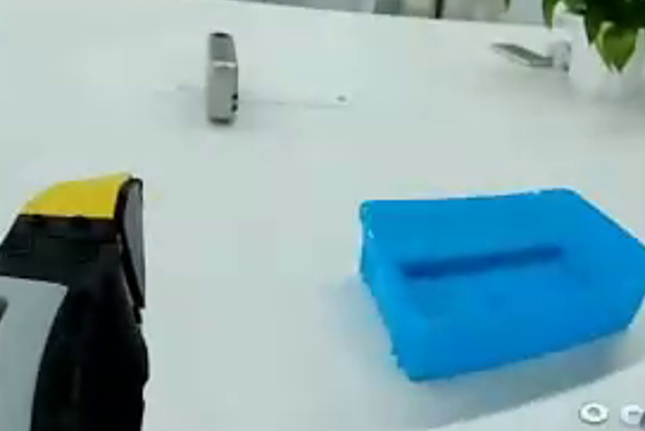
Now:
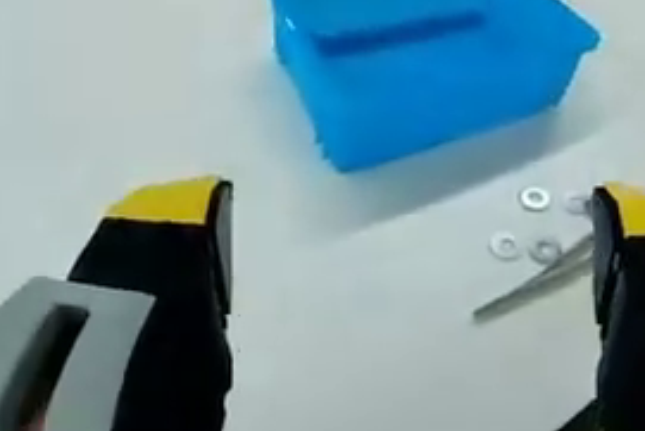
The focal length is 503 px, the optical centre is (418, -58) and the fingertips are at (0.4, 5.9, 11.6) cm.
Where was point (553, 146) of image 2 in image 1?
[615, 367]
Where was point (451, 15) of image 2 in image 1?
[530, 248]
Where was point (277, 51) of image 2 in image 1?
[362, 271]
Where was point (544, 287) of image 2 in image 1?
out of view
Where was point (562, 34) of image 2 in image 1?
[633, 267]
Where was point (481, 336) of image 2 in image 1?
out of view
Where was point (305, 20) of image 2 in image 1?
[393, 247]
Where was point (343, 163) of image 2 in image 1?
[416, 373]
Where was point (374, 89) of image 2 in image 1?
[452, 312]
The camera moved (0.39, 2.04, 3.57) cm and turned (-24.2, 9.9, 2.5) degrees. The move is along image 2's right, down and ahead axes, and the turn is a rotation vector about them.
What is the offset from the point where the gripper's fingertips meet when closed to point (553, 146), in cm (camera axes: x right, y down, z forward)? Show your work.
Same point in image 1: (615, 367)
Lens distortion: too large to triangulate
Estimated depth ≈ 26.5 cm
Right of the camera ≈ 7.8 cm
Down from the camera ≈ 11.7 cm
Offset = (right, down, depth) − fingertips = (7.8, 11.7, 26.5) − (0.4, 5.9, 11.6) = (7.4, 5.8, 14.9) cm
Between the fingers? no
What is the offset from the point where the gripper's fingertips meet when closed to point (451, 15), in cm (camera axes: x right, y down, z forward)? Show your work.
Same point in image 1: (530, 248)
Lens distortion: too large to triangulate
Estimated depth ≈ 36.0 cm
Right of the camera = (x − centre x) × depth / focal length = (451 − 418) × 36.0 / 503 = 2.4 cm
Down from the camera = (y − centre y) × depth / focal length = (15 − (-58)) × 36.0 / 503 = 5.2 cm
Offset = (right, down, depth) − fingertips = (2.4, 5.2, 36.0) − (0.4, 5.9, 11.6) = (2.0, -0.7, 24.4) cm
Between the fingers? no
